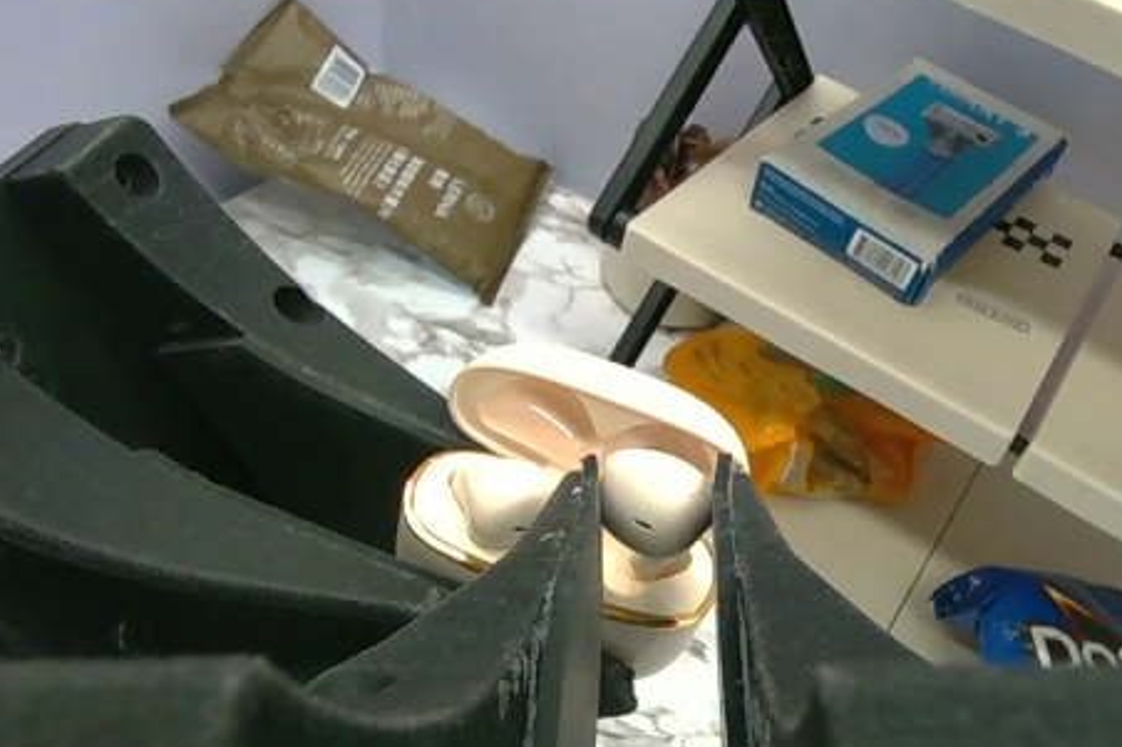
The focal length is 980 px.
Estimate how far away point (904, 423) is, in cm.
68.6
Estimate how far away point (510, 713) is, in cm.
7.1
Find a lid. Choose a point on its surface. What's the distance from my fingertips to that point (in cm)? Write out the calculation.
Where the fingertips would meet: pixel (661, 496), depth ≈ 14.9 cm
Lid: pixel (537, 400), depth ≈ 16.5 cm
Forward = object depth - fingertip depth = 16.5 - 14.9 = 1.6 cm
Right of the fingertips ≈ -2.2 cm
Down from the fingertips ≈ -1.4 cm
Distance = √(forward² + right² + down²) = √(1.6² + (-2.2)² + (-1.4)²) = 3.1 cm
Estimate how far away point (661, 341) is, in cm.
76.2
